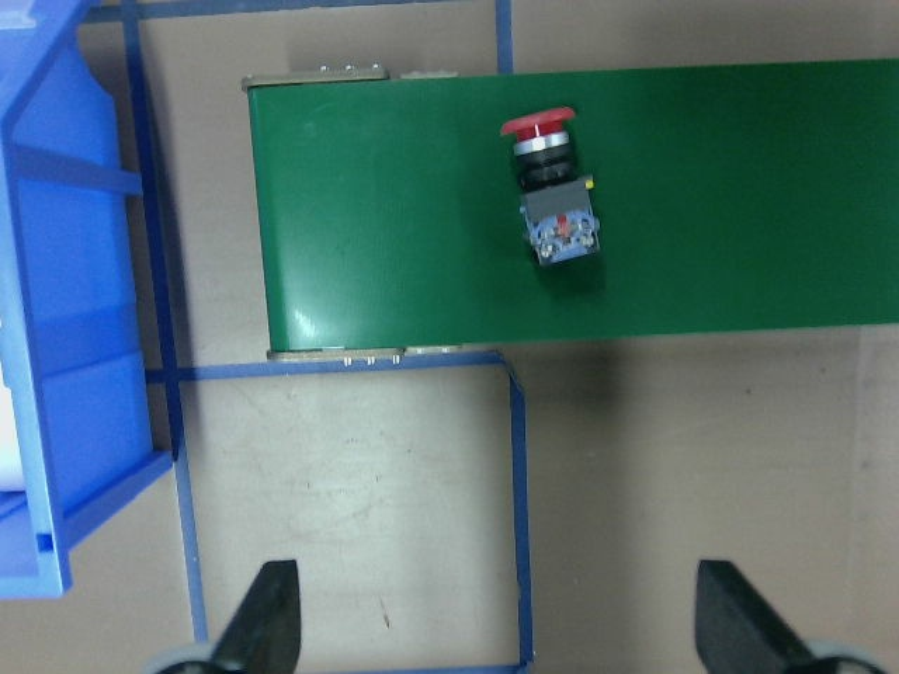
distance gripper fingertips→the blue bin seen at (x=70, y=350), in centimetres? -> 30.5 centimeters.
